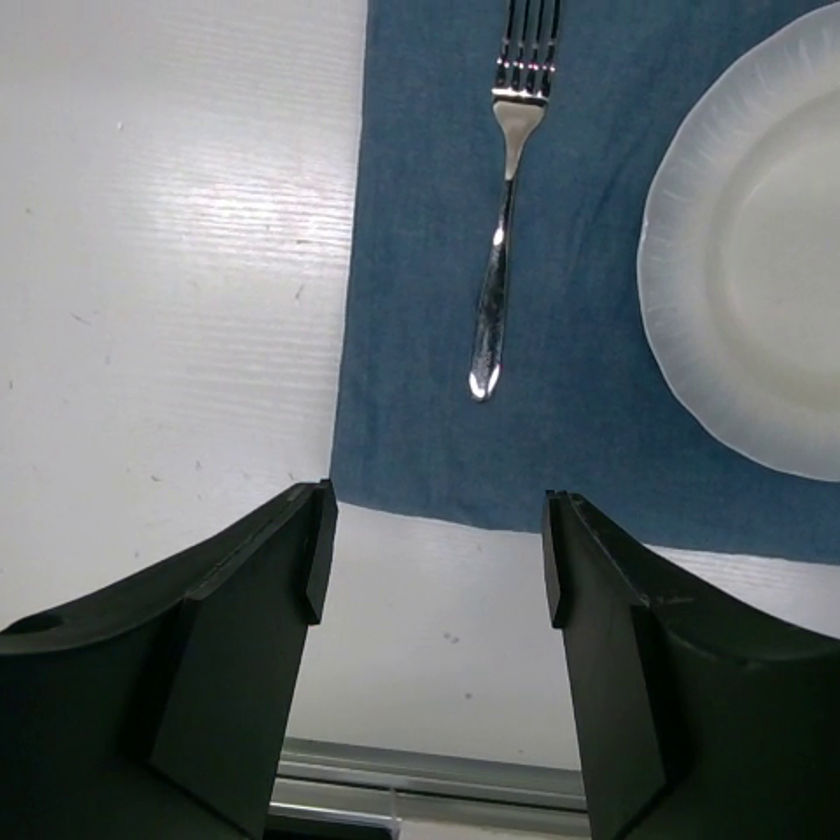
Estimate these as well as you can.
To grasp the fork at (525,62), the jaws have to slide right.
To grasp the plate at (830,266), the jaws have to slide right.
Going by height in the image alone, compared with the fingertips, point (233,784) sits lower.
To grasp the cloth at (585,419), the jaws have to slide right.
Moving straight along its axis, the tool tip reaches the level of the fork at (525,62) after 24.8 centimetres.
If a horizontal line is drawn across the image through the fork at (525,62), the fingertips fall below it.
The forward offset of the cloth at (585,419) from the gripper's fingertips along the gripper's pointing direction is 14.7 centimetres.
